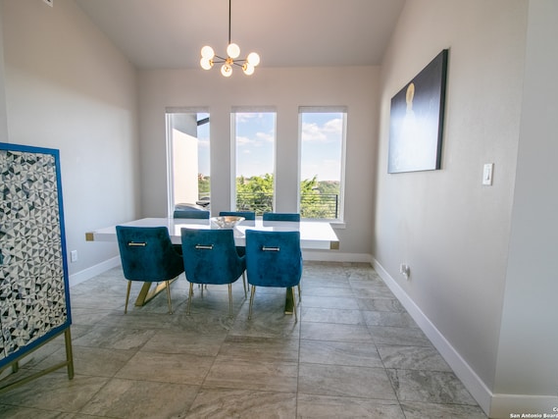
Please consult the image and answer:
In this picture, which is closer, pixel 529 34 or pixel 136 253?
pixel 529 34

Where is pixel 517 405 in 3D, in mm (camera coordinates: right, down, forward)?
(1289, 1061, 1428)

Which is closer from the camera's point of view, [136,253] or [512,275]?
[512,275]

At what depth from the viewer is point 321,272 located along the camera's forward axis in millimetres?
3632

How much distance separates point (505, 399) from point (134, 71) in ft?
17.6

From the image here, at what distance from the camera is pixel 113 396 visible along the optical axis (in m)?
1.53

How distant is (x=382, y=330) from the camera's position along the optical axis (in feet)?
7.35

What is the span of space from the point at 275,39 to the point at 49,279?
348cm

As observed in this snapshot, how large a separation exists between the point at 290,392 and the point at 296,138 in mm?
3253

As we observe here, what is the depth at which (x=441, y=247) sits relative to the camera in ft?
6.51

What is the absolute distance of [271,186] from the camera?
4.20m

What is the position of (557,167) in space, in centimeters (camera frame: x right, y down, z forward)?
(136, -21, 129)

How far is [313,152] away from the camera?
161 inches

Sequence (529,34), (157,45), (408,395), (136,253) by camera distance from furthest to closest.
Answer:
(157,45), (136,253), (408,395), (529,34)

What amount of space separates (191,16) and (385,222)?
11.4 feet

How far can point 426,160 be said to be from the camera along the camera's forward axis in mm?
2212

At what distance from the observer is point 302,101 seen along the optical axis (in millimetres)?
3928

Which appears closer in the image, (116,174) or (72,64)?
(72,64)

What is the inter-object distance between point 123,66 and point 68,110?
4.15ft

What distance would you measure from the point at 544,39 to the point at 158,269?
2.90m

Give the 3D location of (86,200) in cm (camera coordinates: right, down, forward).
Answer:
(-236, -11, 327)

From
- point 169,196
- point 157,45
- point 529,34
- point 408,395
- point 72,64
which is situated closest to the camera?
point 529,34

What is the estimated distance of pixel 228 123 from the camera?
160 inches
